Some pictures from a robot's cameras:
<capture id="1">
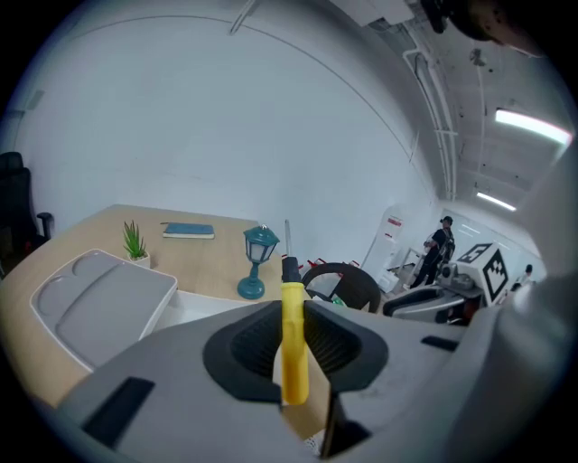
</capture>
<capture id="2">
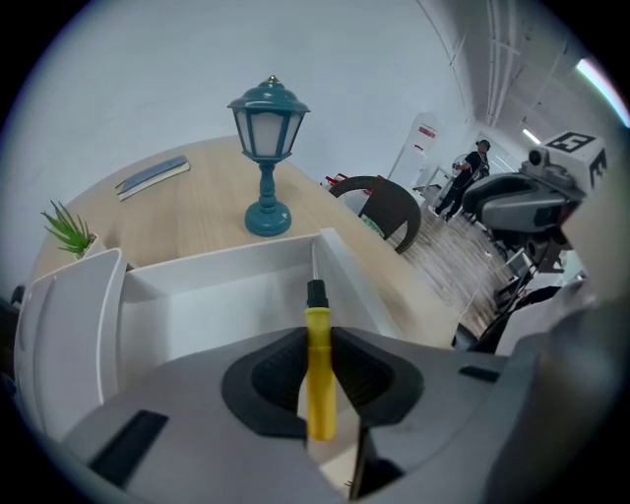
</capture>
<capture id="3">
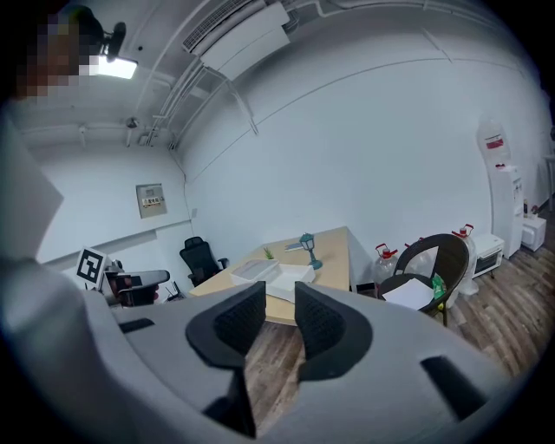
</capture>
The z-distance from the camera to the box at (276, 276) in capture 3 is 0.643 m.
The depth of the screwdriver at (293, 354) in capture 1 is 0.096 m.
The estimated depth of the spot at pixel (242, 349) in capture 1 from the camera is 0.058 m.
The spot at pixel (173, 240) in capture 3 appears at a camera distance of 1.888 m.
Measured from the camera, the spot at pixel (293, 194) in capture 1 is 1.015 m away.
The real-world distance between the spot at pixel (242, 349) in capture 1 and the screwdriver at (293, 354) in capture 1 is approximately 0.065 m.
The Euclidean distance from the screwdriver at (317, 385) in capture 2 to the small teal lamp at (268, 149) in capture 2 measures 0.216 m.
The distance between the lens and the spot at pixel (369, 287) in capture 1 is 0.780 m.
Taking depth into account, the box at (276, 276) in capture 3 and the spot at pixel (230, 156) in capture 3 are 1.638 m apart.
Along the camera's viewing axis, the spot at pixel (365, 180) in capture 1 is 1.298 m out.
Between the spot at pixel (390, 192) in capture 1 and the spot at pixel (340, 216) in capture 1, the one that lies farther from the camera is the spot at pixel (390, 192) in capture 1.
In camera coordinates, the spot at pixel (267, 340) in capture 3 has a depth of 1.039 m.
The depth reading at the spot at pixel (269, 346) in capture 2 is 0.071 m.
